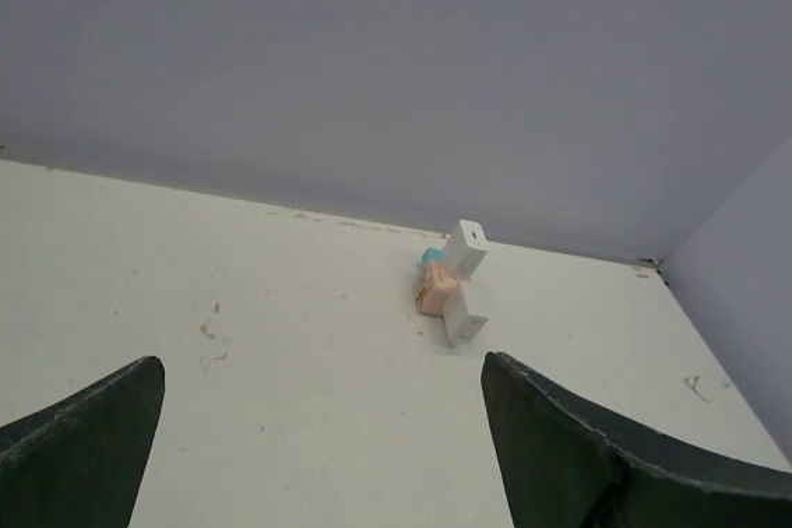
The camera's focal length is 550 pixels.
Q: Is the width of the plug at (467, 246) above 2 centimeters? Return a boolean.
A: true
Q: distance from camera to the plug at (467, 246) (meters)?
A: 0.675
